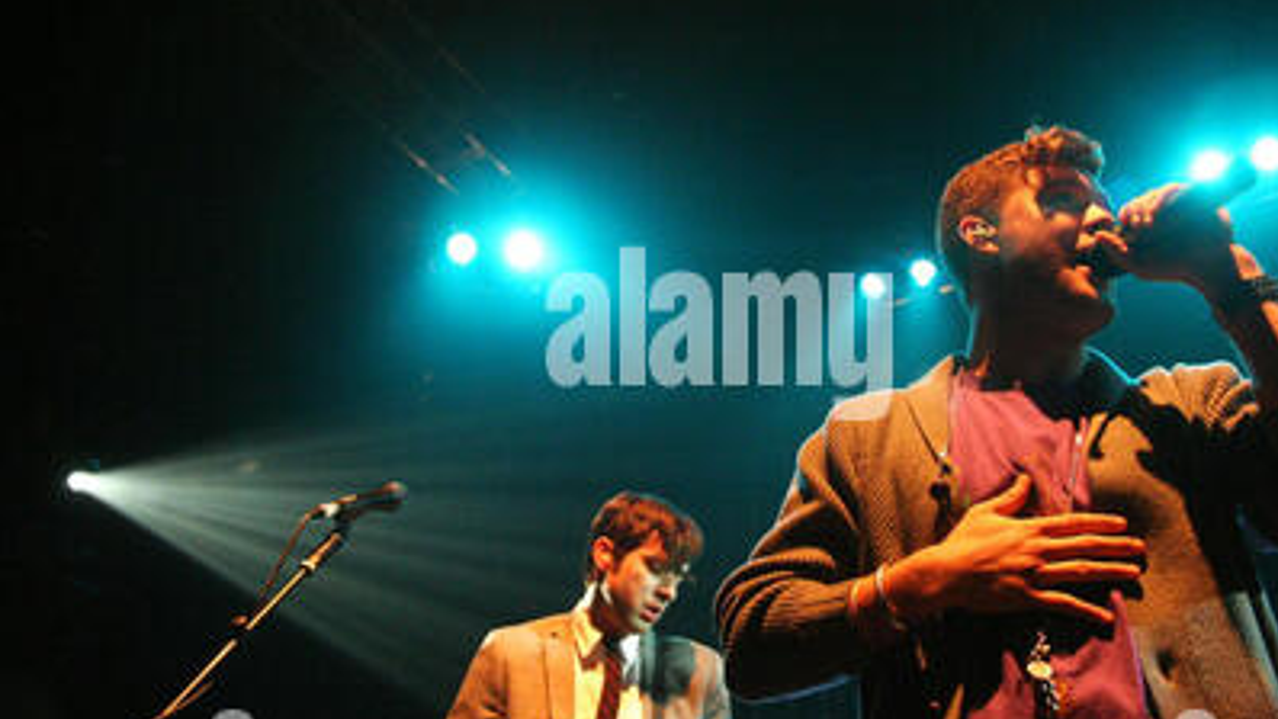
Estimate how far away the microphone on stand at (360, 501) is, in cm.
314.3
